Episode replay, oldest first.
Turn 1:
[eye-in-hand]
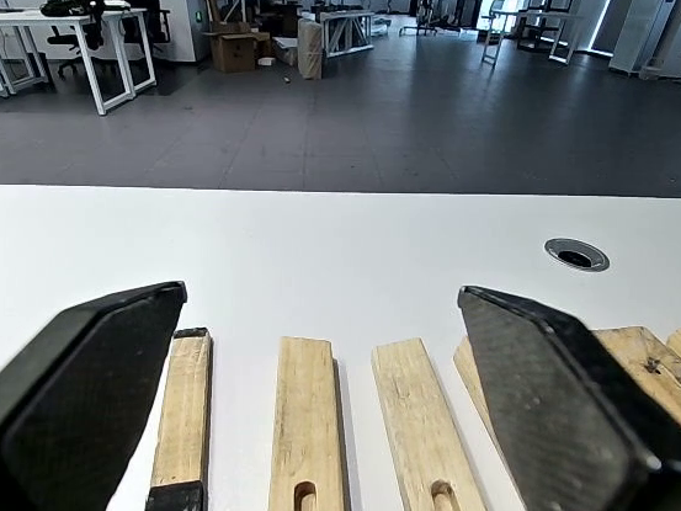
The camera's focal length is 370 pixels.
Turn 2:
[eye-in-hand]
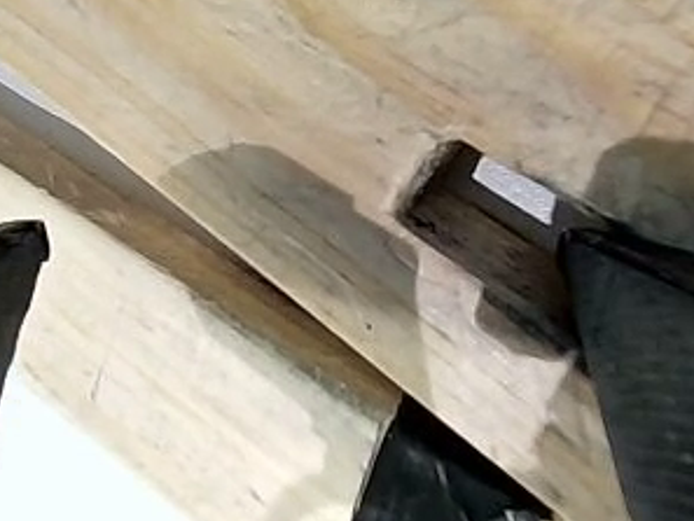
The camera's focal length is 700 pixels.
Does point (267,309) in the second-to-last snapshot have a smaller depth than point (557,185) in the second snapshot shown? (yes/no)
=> no
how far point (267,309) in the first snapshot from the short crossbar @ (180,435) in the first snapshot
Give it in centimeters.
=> 11.9
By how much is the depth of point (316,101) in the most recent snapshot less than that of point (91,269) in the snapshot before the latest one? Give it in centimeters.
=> 22.7
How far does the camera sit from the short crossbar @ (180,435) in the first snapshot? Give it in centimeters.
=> 19.6
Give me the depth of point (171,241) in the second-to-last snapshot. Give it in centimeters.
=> 37.0
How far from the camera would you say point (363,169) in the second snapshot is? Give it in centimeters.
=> 10.0
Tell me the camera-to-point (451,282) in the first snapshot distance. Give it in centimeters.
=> 34.0
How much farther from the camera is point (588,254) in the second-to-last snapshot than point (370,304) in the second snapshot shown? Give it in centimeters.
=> 28.6
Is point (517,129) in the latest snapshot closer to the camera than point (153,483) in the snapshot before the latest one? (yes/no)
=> yes
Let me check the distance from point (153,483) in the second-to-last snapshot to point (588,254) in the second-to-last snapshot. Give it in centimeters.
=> 42.0
